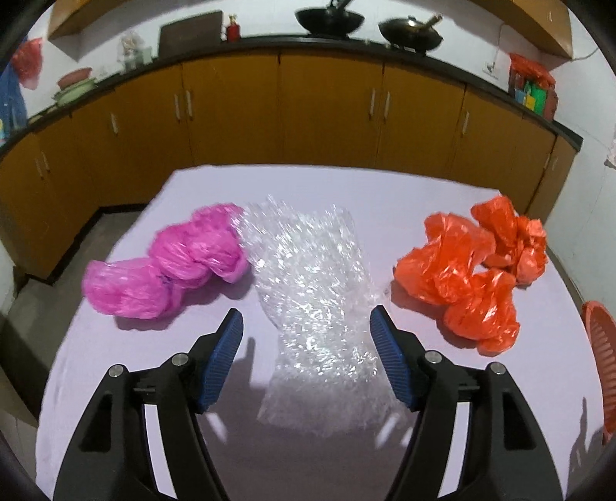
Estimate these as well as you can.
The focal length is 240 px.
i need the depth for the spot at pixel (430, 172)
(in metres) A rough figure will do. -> 0.94
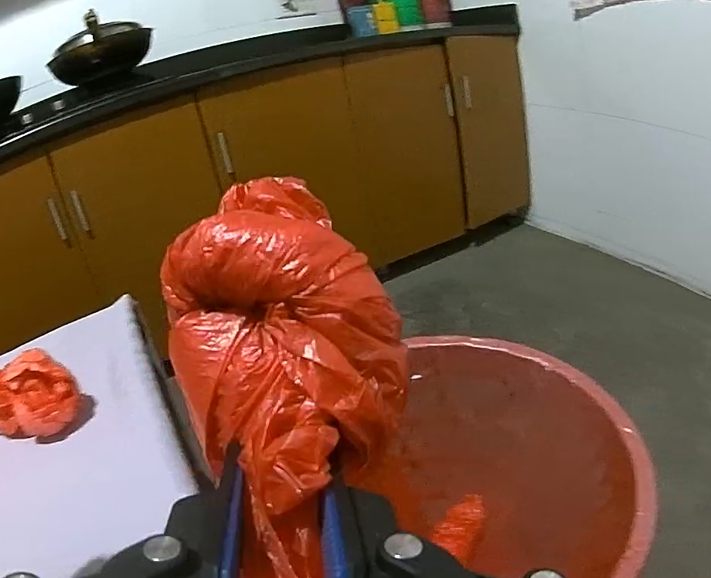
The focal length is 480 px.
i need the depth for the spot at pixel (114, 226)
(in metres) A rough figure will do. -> 1.03
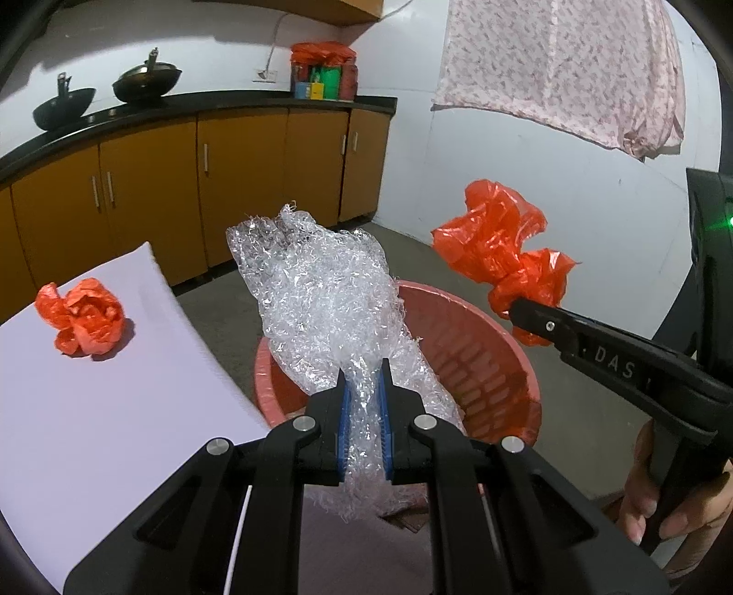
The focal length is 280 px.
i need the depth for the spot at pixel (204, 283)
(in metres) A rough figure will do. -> 1.11
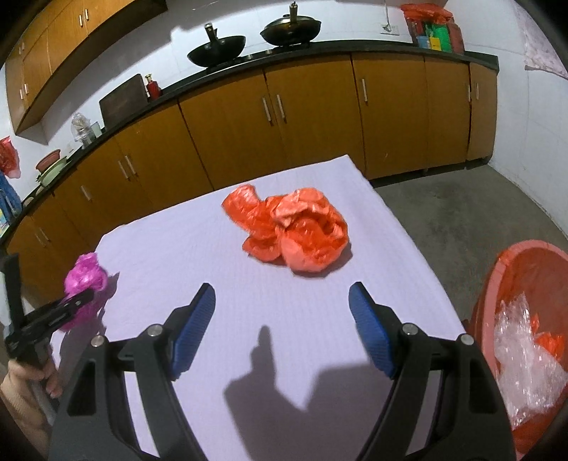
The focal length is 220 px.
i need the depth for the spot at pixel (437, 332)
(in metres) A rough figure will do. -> 0.12
